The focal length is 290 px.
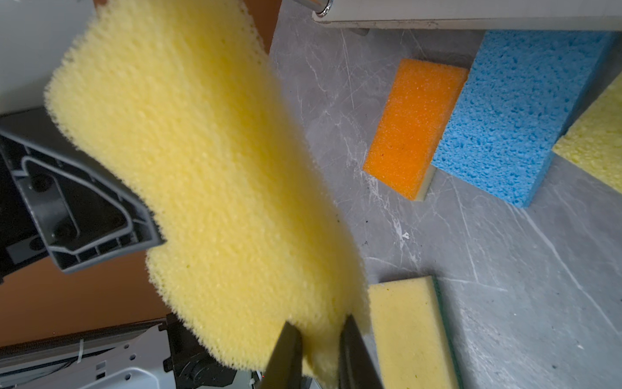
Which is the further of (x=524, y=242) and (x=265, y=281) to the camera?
(x=524, y=242)

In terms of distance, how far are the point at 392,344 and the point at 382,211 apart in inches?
4.55

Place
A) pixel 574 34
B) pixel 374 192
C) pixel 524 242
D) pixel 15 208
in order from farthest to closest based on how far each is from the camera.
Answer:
pixel 374 192 > pixel 524 242 > pixel 574 34 > pixel 15 208

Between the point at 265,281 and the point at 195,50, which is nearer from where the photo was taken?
the point at 195,50

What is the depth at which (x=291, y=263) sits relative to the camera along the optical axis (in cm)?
8.5

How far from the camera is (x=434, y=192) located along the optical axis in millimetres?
267

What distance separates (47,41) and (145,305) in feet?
2.290

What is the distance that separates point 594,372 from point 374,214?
19.1 centimetres

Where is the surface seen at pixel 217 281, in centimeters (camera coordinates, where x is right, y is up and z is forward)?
(-3.0, -2.5, 9.7)

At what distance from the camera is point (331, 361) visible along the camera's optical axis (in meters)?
0.088

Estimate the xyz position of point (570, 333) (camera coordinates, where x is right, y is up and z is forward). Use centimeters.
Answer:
(16.8, -8.3, 19.2)

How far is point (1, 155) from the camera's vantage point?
0.114 meters

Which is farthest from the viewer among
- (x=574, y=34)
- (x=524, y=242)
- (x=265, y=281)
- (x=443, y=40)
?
(x=443, y=40)

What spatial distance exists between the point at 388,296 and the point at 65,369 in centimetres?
35.2

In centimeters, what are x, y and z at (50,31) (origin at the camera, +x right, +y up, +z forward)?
(-10.9, 6.4, 11.8)

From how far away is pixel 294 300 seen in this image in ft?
0.288

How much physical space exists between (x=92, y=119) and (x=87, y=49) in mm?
19

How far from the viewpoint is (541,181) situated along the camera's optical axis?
0.202 meters

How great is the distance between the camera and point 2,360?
22.53 inches

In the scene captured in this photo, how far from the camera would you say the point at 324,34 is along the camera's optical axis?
408 mm

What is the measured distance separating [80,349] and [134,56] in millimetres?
763

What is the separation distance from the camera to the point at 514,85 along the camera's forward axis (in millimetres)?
201
